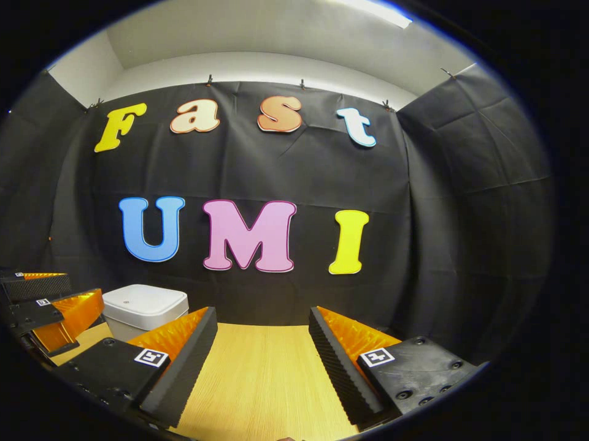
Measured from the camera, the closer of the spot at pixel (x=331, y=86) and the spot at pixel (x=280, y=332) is the spot at pixel (x=280, y=332).
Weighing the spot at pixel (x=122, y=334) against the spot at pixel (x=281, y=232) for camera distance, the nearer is the spot at pixel (x=122, y=334).
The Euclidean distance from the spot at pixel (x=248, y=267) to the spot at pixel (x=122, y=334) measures 52.9 cm.
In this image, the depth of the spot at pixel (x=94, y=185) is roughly 53.6 cm.
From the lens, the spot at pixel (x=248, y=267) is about 71.8 cm away.
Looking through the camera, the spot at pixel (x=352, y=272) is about 79.7 cm away.
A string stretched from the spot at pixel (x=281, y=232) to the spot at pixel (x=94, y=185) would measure 92.6 cm.
